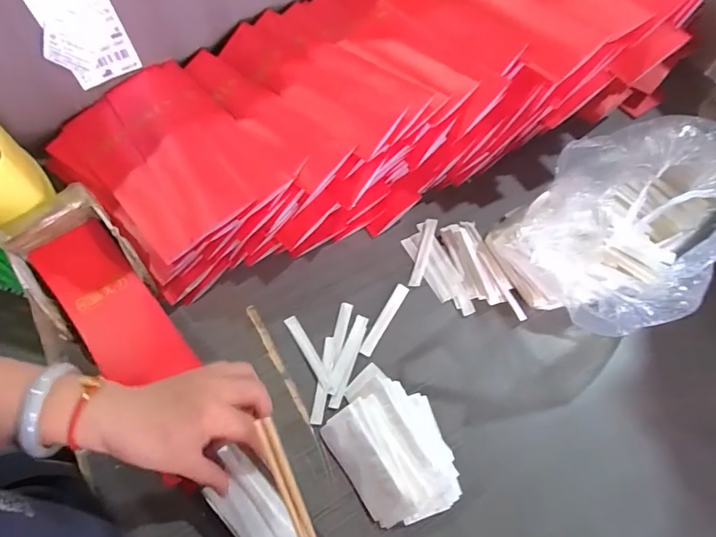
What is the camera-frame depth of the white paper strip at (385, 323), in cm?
48.4
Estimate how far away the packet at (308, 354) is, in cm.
46.8
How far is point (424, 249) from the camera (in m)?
0.52
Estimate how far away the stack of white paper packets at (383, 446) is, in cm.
41.8
